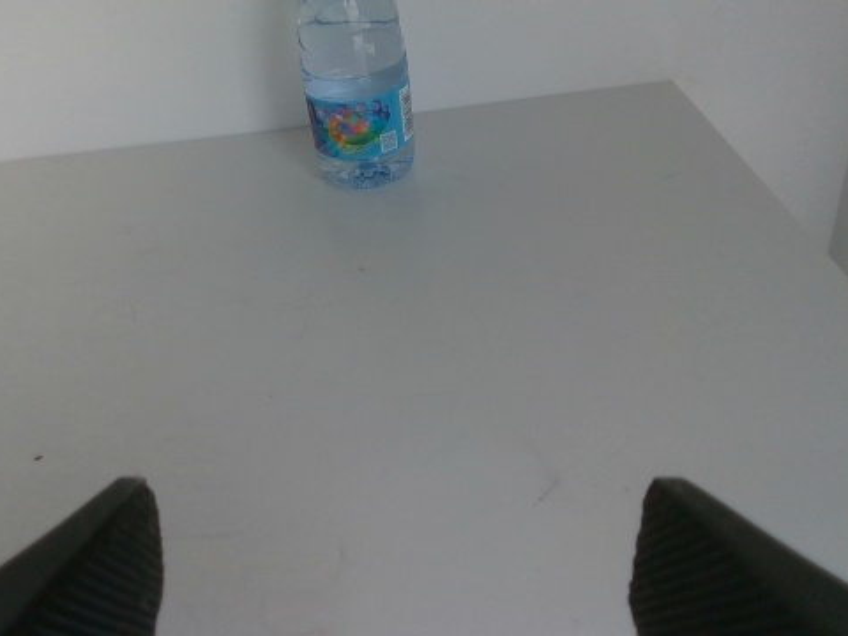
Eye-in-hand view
How far away along the pointing direction is the bottle from the gripper fingertips in cm? Just the number.
39.4

quick check: the bottle left or right of the tool tip
left

